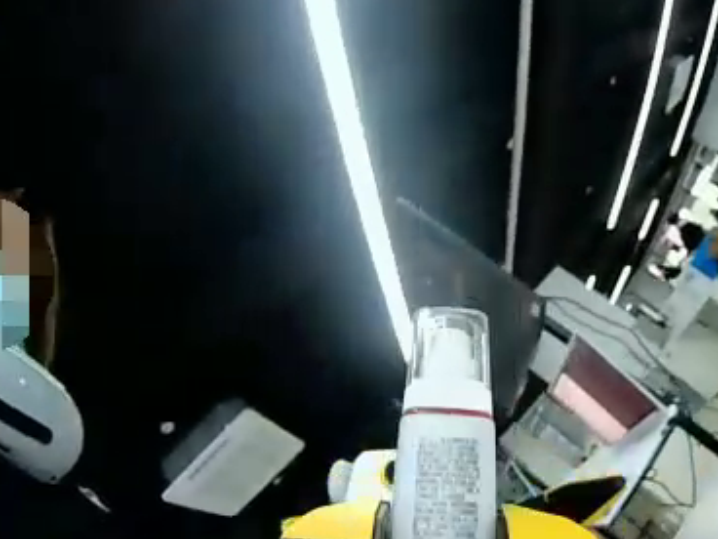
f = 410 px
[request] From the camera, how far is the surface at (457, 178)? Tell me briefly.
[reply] Close to 3.25 metres.
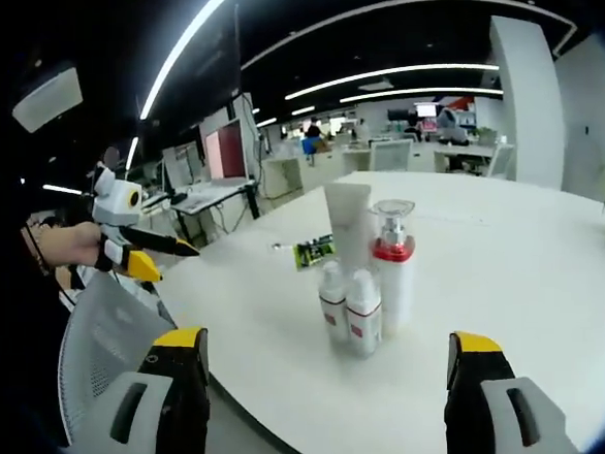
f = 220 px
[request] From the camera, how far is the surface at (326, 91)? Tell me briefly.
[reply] Close to 5.03 metres.
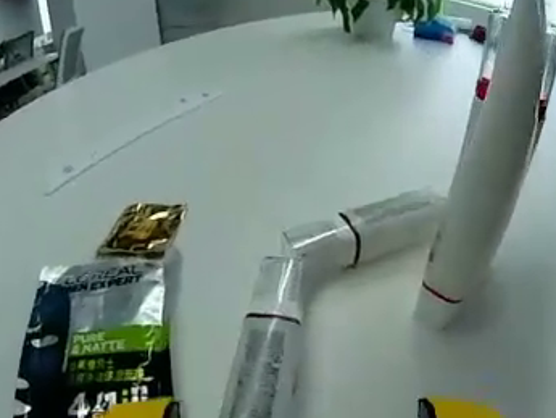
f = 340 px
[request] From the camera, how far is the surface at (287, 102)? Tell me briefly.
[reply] Close to 0.45 metres.
